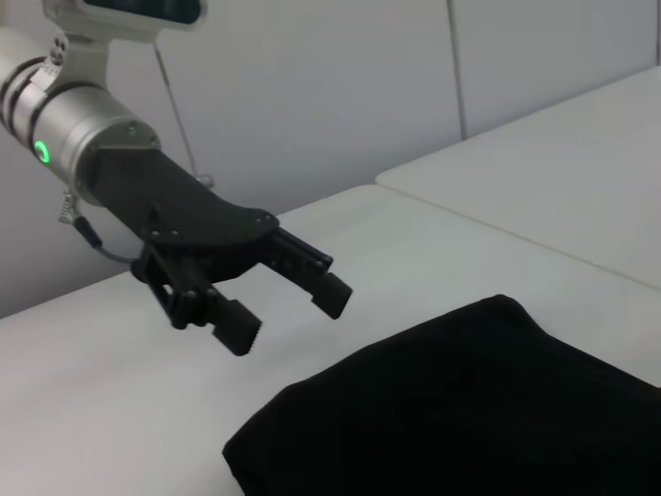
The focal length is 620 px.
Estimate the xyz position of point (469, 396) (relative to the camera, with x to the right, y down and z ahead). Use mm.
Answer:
(87, 96, 413)

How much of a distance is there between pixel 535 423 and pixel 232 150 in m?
0.529

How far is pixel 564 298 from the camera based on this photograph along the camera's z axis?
495 mm

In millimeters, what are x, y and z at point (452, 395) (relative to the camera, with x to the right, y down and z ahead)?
(77, 97, 417)

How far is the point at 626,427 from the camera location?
0.364 metres

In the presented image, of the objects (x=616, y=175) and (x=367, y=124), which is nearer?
(x=616, y=175)

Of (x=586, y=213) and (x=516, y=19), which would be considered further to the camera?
(x=516, y=19)

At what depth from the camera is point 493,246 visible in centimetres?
59.8

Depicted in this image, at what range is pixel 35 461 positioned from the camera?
45.2 cm

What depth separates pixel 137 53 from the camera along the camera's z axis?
27.66 inches

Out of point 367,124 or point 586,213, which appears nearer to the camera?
point 586,213

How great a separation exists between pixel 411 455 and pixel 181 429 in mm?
172

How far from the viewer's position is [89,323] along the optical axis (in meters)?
0.636

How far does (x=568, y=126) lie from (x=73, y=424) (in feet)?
2.320

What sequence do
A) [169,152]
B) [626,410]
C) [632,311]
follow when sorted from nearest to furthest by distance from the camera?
[626,410]
[632,311]
[169,152]

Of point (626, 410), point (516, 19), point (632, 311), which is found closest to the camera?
point (626, 410)

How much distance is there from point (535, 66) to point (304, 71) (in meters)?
0.371

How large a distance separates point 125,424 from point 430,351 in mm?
232

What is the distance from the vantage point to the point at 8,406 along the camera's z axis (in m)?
0.525

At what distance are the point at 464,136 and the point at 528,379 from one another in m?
0.575

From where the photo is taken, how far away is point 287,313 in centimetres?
56.8

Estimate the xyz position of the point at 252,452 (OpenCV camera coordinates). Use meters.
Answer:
(-0.054, 0.130, 0.404)

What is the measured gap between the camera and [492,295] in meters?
0.523
